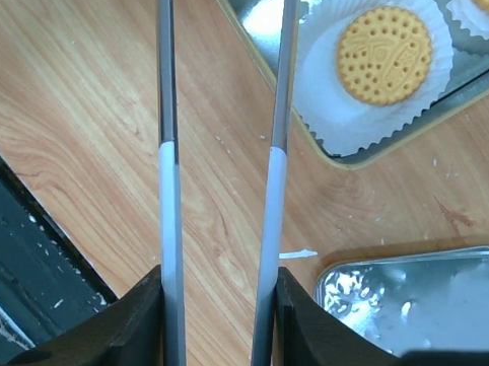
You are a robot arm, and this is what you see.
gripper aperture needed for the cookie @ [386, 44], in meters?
0.048 m

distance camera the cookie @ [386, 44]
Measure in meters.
0.220 m

